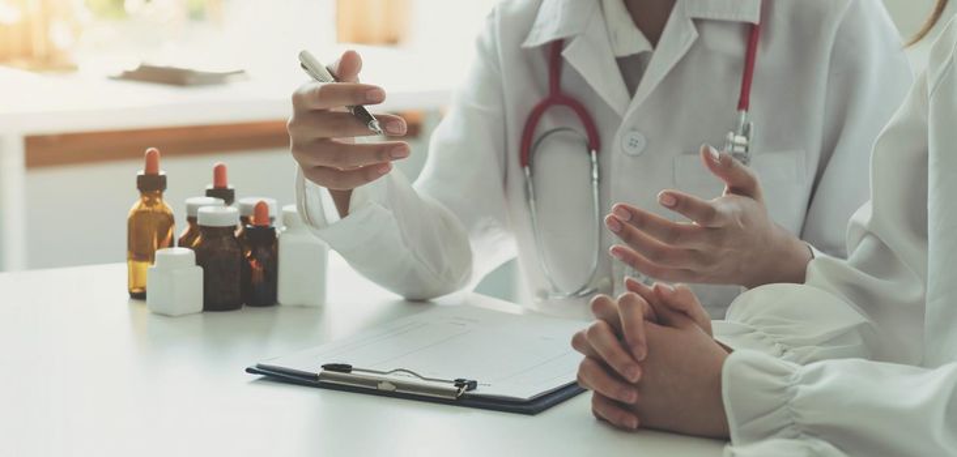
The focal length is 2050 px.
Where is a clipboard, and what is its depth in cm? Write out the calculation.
Pixel: (439, 353)
Opposite edges: (246, 368), (578, 358)
Span in pixels = √((578 - 246)² + (368 - 358)²) = 332 px
Physical span ≈ 26.2 cm
Distance from the camera = focal length · physical span / span in pixels = 2050 · 26.2 / 332 = 161.8 cm
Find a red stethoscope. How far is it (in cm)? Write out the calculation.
Pixel: (595, 142)
Opposite edges: (527, 200), (760, 41)
Span in pixels = √((760 - 527)² + (200 - 41)²) = 282 px
Physical span ≈ 27.2 cm
Distance from the camera = focal length · physical span / span in pixels = 2050 · 27.2 / 282 = 197.7 cm
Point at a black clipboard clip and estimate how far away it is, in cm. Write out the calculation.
Pixel: (395, 381)
Opposite edges: (319, 372), (473, 389)
Span in pixels = √((473 - 319)² + (389 - 372)²) = 155 px
Physical span ≈ 11.7 cm
Distance from the camera = focal length · physical span / span in pixels = 2050 · 11.7 / 155 = 154.7 cm
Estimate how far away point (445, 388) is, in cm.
153.3
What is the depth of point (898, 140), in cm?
161.3
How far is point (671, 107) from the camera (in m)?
1.954
